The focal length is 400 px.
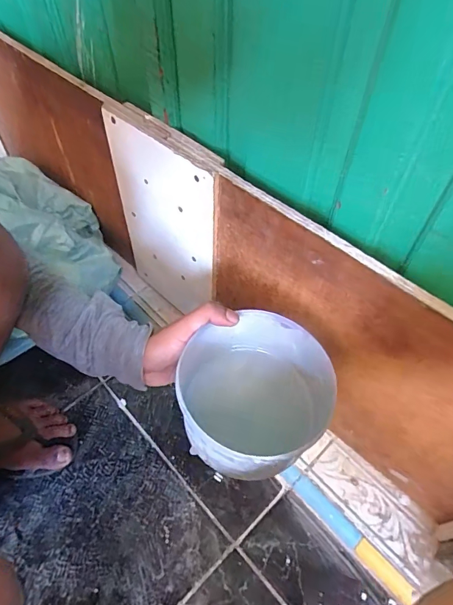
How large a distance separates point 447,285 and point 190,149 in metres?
0.283

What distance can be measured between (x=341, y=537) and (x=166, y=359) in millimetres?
342

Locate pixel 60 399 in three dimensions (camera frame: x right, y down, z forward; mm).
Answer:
(-256, 149, 613)

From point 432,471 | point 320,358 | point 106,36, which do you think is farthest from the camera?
point 106,36

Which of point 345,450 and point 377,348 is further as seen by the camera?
point 345,450

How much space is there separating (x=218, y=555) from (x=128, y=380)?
268 millimetres

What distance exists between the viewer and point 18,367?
65.3cm

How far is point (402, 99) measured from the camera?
0.962 ft

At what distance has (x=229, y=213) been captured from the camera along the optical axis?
42.7cm

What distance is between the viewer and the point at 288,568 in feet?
1.613

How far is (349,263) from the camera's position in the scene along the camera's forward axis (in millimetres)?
342

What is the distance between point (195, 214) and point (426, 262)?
0.253m

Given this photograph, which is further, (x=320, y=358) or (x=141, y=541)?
(x=141, y=541)

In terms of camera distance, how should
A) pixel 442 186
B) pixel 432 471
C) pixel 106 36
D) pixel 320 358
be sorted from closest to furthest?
pixel 442 186 → pixel 320 358 → pixel 432 471 → pixel 106 36

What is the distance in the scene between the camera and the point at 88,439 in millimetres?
580

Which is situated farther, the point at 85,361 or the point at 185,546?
the point at 185,546

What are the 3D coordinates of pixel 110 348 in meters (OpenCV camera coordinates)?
(-0.114, 0.045, 0.390)

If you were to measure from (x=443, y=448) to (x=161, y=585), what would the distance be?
14.30 inches

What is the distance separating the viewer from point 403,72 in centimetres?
28.8

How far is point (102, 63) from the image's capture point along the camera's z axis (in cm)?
53.6

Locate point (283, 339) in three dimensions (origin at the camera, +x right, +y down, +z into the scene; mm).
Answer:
(58, 38, 404)

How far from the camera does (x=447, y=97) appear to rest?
26.3 centimetres

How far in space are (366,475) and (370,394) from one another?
0.534 feet
